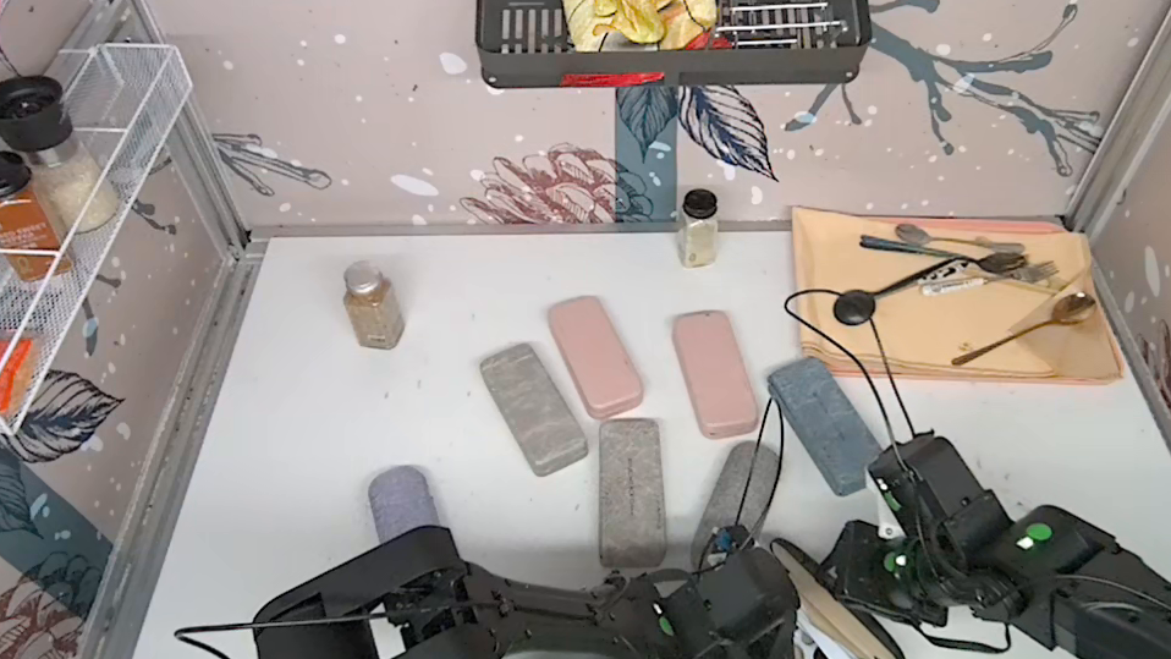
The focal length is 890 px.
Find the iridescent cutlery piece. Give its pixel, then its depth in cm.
(866, 237), 121.6 cm
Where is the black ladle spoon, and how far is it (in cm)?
(855, 306), 113.4 cm
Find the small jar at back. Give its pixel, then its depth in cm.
(702, 236), 114.8 cm
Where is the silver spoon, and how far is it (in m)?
(911, 230), 1.214 m
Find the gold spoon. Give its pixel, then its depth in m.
(1076, 305), 1.115 m
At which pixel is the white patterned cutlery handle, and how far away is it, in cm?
(952, 278), 116.4 cm
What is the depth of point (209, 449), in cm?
101.8
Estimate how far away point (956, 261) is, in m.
1.18
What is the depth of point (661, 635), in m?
0.65
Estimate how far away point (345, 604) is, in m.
0.49
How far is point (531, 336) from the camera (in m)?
1.11
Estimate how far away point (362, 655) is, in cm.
48.5
